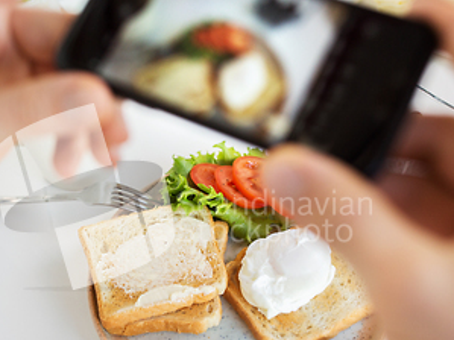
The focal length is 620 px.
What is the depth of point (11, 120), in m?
0.30
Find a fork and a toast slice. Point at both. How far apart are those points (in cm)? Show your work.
Fork: pixel (82, 196), depth ≈ 49.7 cm
Toast slice: pixel (152, 264), depth ≈ 48.4 cm
Difference across the image ≈ 7.8 cm
Depth difference = 49.7 − 48.4 = 1.3 cm
Total distance = √(difference across the image² + depth difference²) = √(7.8² + 1.3²) = 7.9 cm
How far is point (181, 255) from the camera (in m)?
0.48
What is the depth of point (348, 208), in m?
0.27
